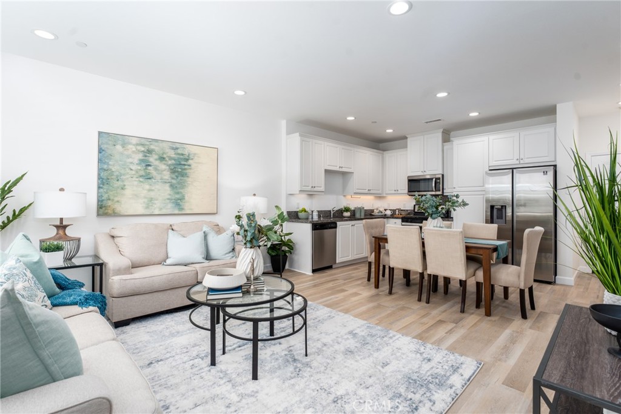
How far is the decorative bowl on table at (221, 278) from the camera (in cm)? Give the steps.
Edge pixels: (203, 279), (246, 279)
Physical size ≈ 32.2 cm
Apparent size = 246 - 203 = 43 px
Focal length ≈ 300 px
Depth = focal length × physical size / apparent size = 300 × 32.2 / 43 = 224.7 cm
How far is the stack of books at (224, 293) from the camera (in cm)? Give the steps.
Edge pixels: (206, 294), (242, 292)
Physical size ≈ 26.9 cm
Apparent size = √((242 - 206)² + (294 - 292)²) = 36 px
Depth = focal length × physical size / apparent size = 300 × 26.9 / 36 = 224.2 cm
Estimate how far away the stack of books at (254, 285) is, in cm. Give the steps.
Edge pixels: (242, 288), (264, 283)
Physical size ≈ 19.1 cm
Apparent size = √((264 - 242)² + (288 - 283)²) = 23 px
Depth = focal length × physical size / apparent size = 300 × 19.1 / 23 = 249.1 cm
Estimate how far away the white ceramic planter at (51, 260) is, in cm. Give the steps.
Edge pixels: (41, 253), (63, 253)
Physical size ≈ 20.8 cm
Apparent size = 63 - 41 = 22 px
Depth = focal length × physical size / apparent size = 300 × 20.8 / 22 = 283.6 cm
